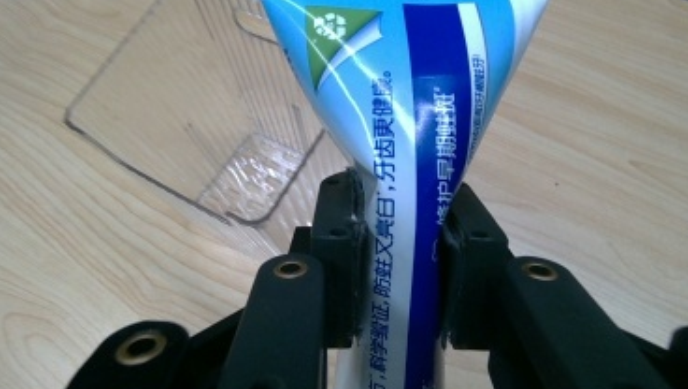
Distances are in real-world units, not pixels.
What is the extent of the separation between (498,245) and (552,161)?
0.217 meters

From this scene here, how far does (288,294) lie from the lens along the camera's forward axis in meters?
0.068

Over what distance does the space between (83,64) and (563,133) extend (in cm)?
38.1

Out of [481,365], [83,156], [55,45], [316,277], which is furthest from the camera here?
[55,45]

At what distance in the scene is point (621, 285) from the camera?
0.221m

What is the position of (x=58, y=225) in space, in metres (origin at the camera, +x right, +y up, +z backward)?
(-0.190, -0.021, -0.275)

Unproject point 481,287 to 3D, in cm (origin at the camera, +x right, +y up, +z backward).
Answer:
(2.6, -1.8, -7.7)

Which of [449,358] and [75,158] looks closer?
[449,358]

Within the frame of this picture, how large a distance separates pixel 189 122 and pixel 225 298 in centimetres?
10.5

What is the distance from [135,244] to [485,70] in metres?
0.252

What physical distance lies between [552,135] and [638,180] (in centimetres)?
5.8

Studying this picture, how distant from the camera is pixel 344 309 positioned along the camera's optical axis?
8.1 cm

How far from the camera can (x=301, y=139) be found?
0.859 ft

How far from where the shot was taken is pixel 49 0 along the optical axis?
38.9 cm

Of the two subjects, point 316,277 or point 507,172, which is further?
point 507,172

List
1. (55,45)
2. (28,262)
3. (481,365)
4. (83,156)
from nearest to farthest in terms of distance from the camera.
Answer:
(481,365)
(28,262)
(83,156)
(55,45)

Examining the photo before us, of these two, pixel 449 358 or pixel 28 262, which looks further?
pixel 28 262

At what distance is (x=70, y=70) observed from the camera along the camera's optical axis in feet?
1.126

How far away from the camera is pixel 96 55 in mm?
349

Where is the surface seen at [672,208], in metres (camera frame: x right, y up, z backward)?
(0.199, -0.008, -0.238)

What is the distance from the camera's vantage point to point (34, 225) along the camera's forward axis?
0.909 ft

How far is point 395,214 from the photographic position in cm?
7.9

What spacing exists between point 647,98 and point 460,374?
0.762 feet
